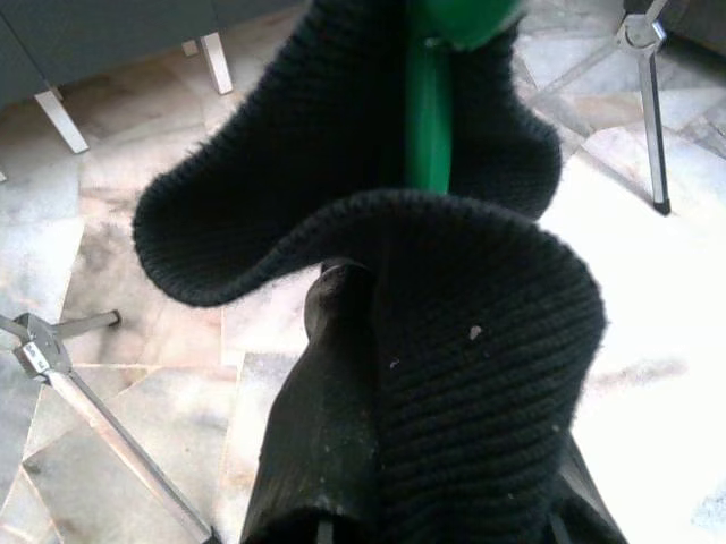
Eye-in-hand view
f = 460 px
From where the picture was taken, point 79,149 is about 1.081 m away.
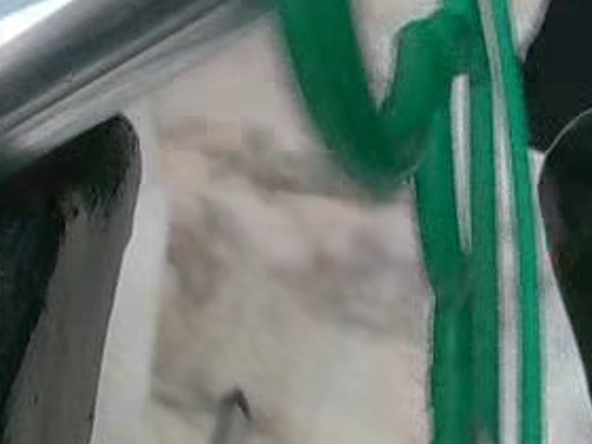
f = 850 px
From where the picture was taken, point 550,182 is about 0.091 m away.
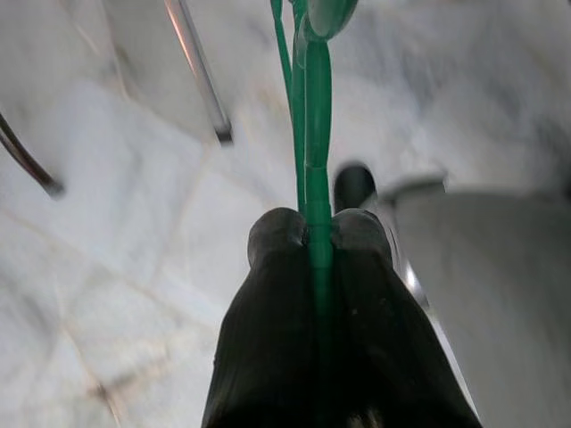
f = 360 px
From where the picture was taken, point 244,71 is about 0.574 m away.
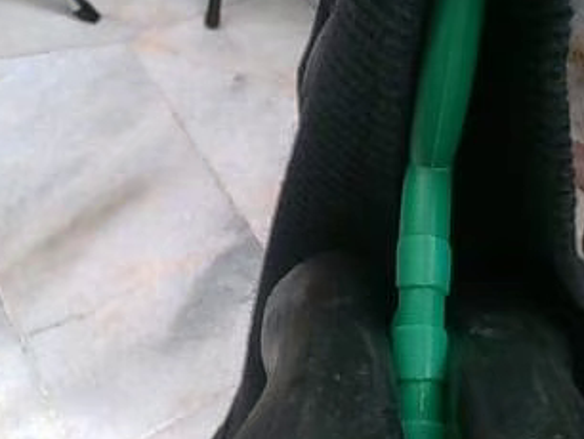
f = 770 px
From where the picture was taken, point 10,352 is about 0.918 m away.
